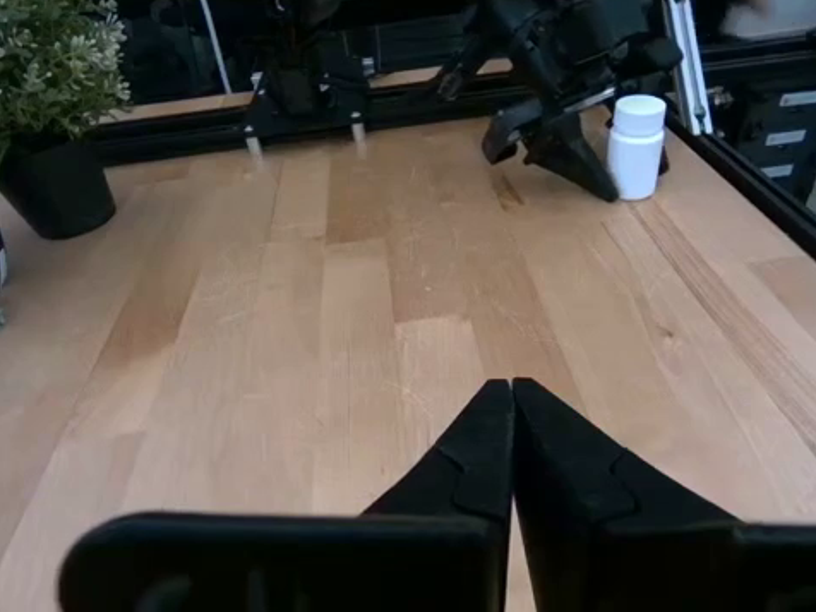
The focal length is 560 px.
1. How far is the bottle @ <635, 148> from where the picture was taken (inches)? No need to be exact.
Around 16 in.
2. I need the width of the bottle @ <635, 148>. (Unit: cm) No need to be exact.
Around 4 cm.
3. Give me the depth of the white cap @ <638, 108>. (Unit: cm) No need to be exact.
Around 41 cm.
